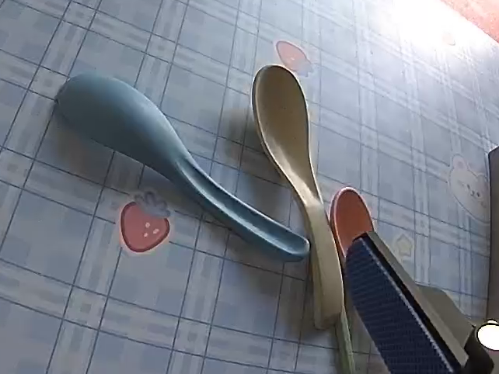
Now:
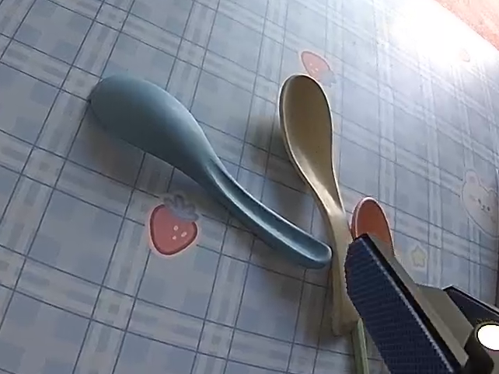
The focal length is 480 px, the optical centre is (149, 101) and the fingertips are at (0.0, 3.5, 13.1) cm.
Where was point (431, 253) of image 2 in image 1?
[418, 241]
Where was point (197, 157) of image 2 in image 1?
[167, 154]
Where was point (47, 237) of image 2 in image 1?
[17, 238]
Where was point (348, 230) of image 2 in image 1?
[326, 222]
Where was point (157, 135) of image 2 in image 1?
[126, 133]
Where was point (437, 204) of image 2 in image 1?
[424, 191]
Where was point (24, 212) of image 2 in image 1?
out of view
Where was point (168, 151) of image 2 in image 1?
[137, 149]
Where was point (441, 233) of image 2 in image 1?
[427, 221]
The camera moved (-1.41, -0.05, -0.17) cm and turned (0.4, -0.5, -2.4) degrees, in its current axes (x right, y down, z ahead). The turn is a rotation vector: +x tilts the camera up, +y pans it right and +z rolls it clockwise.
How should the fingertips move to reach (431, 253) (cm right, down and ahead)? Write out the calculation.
In image 1: (418, 241)
Lens distortion: too large to triangulate
Depth by eye ≈ 27.0 cm
Right of the camera ≈ 19.0 cm
Down from the camera ≈ 10.2 cm
Offset = (right, down, depth) - fingertips = (19.0, 10.2, 27.0) - (0.0, 3.5, 13.1) = (19.0, 6.7, 13.9) cm
Between the fingers? no
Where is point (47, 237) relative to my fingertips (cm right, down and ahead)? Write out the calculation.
In image 1: (17, 238)
Lens distortion: too large to triangulate
Depth by eye ≈ 20.0 cm
Right of the camera ≈ -4.4 cm
Down from the camera ≈ 5.9 cm
Offset = (right, down, depth) - fingertips = (-4.4, 5.9, 20.0) - (0.0, 3.5, 13.1) = (-4.4, 2.4, 6.9) cm
Between the fingers? no
